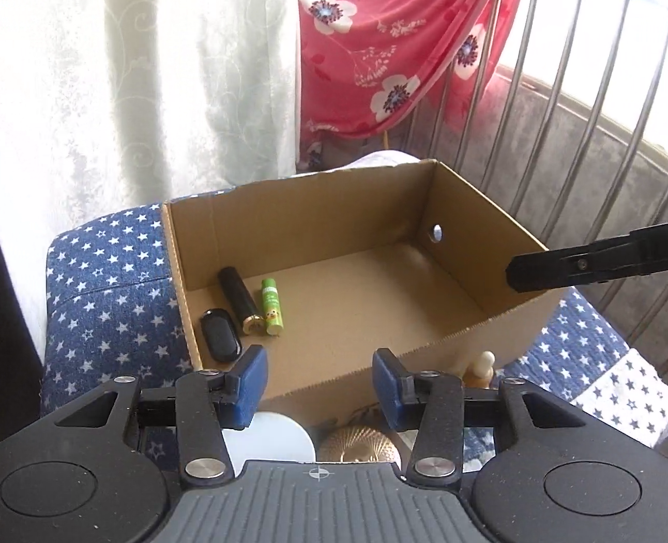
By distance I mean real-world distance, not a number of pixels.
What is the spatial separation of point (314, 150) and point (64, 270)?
1212mm

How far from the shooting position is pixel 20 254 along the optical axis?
0.274m

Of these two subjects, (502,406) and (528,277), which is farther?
(528,277)

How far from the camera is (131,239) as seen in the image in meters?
0.425

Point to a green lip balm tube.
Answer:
(271, 306)

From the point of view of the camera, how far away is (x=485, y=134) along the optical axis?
121.0 cm

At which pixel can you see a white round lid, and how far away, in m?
[268,436], 0.172 m

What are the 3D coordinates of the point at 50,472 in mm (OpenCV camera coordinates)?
(-52, 37, 51)

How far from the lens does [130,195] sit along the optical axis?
33.50 inches

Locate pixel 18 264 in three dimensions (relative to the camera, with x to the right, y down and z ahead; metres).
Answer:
(-0.278, -0.006, 0.262)

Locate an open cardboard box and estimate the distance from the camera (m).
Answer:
[469, 213], 0.393 m

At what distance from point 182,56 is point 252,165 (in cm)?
44.8

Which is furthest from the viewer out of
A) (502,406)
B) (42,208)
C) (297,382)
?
(42,208)

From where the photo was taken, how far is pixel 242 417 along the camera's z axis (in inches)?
3.84

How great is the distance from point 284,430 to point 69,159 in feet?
1.562

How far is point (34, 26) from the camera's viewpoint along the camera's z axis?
0.254 metres

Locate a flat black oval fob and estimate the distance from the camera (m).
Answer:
(219,335), 0.325 m

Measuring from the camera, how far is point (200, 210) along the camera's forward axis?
1.077 ft

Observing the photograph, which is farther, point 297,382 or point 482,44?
point 482,44

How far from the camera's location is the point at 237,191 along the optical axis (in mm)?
333

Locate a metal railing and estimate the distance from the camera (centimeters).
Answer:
(598, 102), 80.4 centimeters

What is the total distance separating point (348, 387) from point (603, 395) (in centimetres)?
29.8
